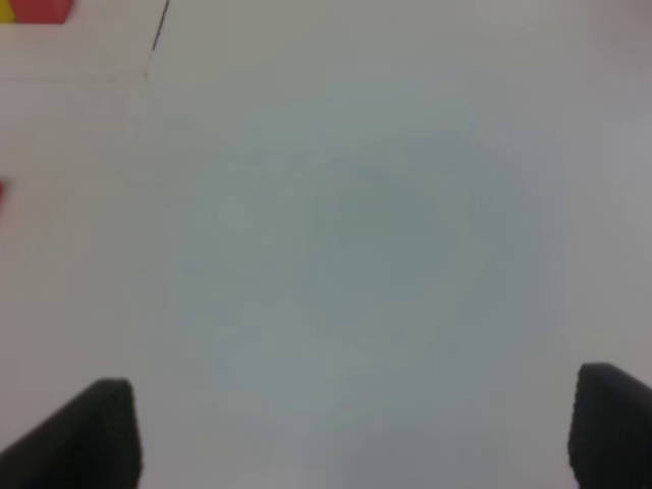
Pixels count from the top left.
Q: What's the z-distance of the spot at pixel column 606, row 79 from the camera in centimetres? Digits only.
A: 53.6
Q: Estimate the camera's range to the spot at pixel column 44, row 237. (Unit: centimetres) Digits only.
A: 43.1
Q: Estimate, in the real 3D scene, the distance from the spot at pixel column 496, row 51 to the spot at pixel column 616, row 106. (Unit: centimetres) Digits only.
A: 11.3
